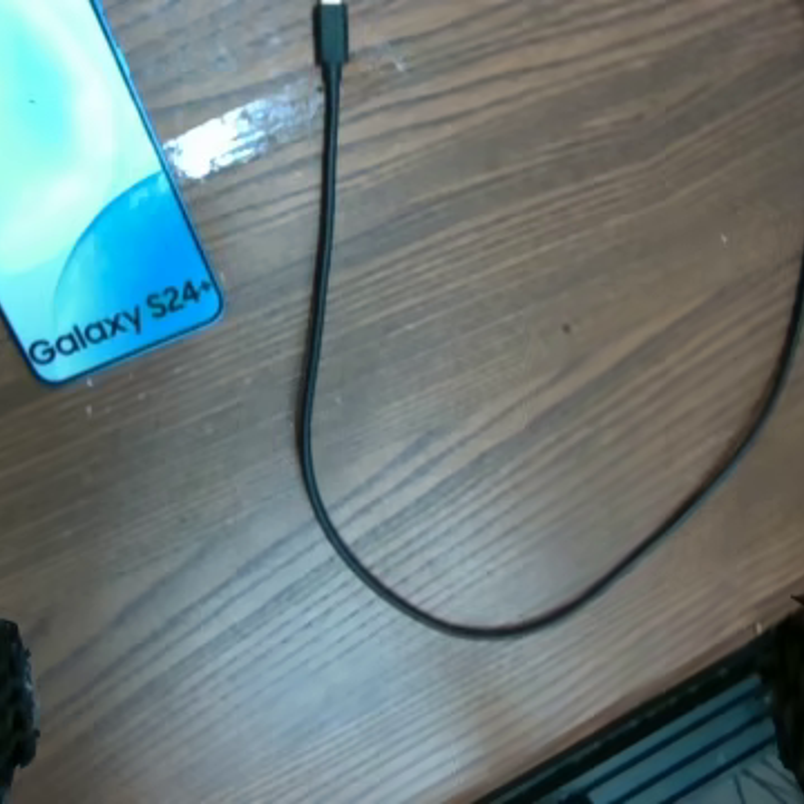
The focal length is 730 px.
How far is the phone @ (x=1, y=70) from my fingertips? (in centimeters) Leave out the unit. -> 23.6
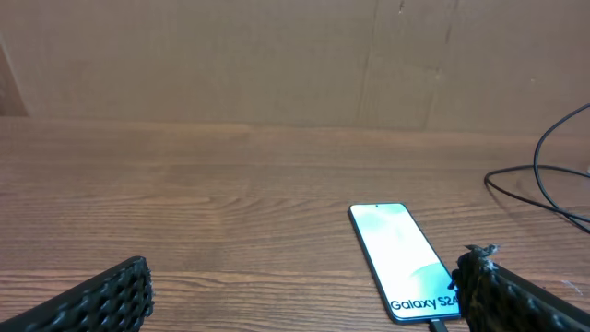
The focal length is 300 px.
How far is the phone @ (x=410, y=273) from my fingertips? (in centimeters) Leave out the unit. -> 24.1
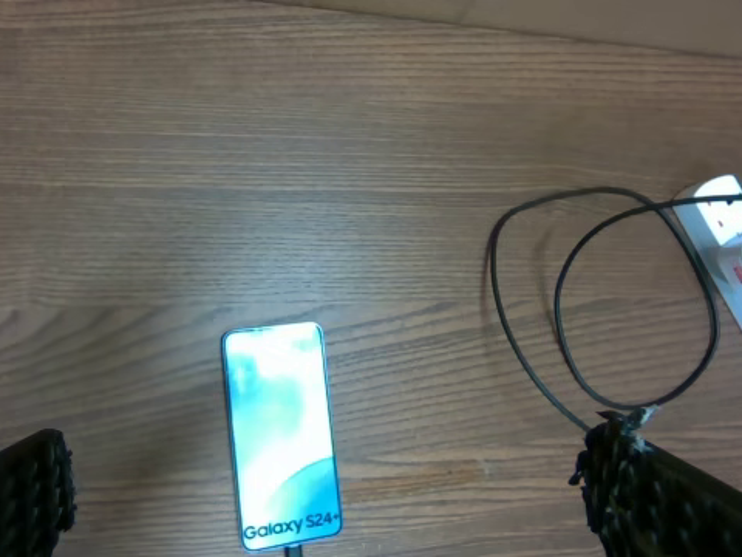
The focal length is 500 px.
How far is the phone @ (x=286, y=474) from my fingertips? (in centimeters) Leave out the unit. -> 29.2
